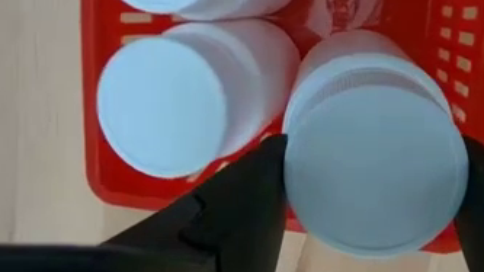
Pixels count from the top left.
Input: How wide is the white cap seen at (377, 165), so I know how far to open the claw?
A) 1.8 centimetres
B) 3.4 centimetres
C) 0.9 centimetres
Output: B
